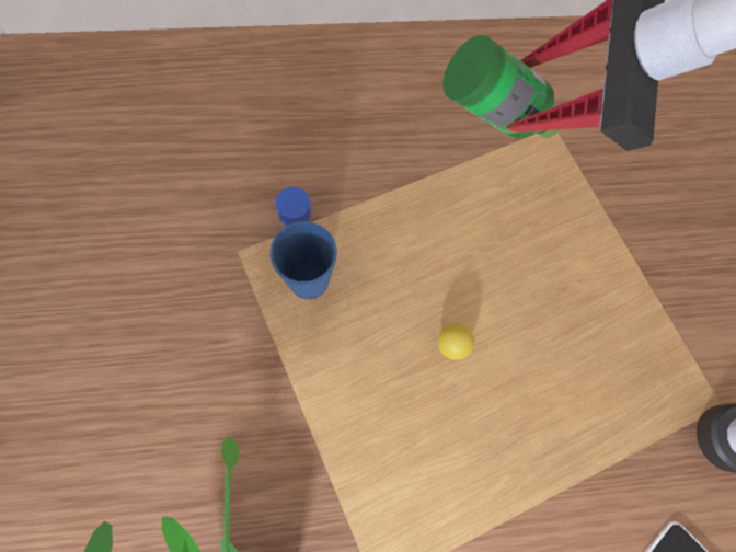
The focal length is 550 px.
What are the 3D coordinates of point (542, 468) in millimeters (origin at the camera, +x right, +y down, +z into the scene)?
(200, 220, 628)

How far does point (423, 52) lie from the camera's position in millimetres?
785

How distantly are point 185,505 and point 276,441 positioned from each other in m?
0.115

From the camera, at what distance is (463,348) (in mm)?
624

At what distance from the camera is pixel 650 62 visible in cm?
42.7

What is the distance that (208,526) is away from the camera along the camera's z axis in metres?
0.596

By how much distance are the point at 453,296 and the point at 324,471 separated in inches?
10.06

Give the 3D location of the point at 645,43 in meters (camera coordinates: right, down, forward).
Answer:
(0.214, -0.179, 0.422)

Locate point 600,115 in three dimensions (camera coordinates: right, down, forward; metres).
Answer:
(0.193, -0.133, 0.454)

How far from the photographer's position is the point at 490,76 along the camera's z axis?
497 millimetres

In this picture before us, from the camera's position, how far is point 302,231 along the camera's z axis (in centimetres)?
60.4

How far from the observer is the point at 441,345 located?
63.3 cm

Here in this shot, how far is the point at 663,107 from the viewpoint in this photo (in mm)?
777

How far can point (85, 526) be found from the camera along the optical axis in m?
0.591
